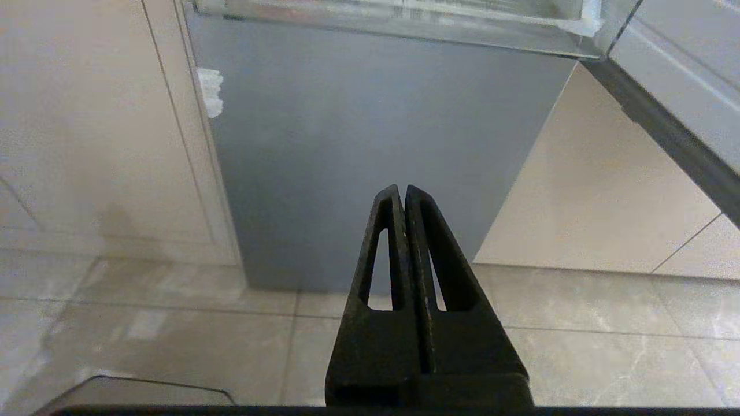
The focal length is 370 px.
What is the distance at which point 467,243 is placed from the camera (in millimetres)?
931

